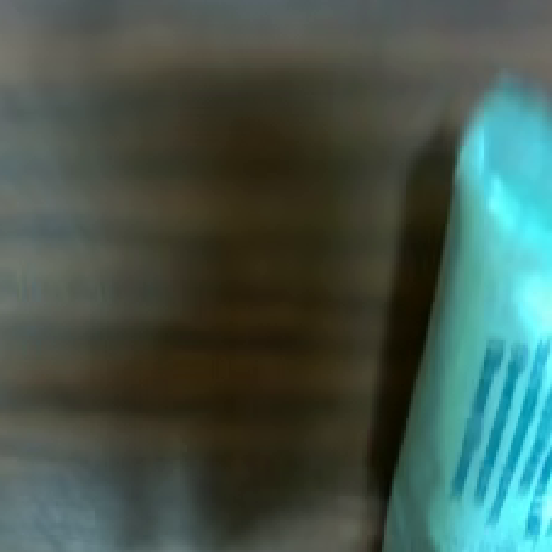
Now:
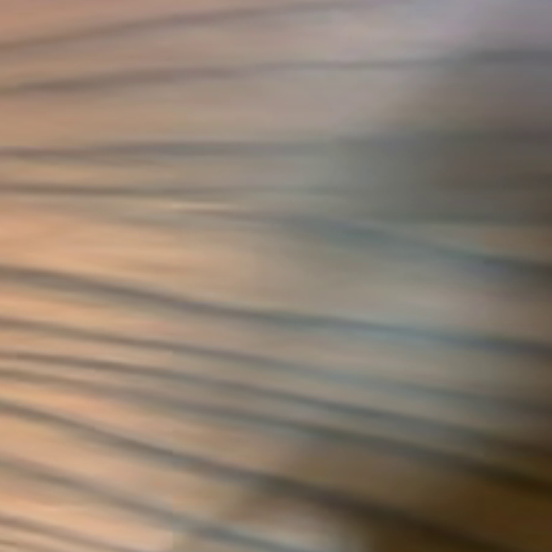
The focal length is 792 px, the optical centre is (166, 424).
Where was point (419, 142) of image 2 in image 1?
out of view
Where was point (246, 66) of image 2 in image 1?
out of view
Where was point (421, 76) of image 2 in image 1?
out of view
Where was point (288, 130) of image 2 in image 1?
out of view
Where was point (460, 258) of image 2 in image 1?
out of view
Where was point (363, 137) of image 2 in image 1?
out of view
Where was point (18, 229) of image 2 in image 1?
out of view
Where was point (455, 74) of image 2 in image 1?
out of view
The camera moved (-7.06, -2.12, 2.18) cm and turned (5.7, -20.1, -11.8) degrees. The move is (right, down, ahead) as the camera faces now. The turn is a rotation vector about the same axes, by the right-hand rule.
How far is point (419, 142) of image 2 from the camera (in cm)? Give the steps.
In image 1: out of view, so can't triangulate
Depth ≈ 9.2 cm
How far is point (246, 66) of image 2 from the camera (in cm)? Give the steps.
In image 1: out of view, so can't triangulate
Depth ≈ 9.8 cm
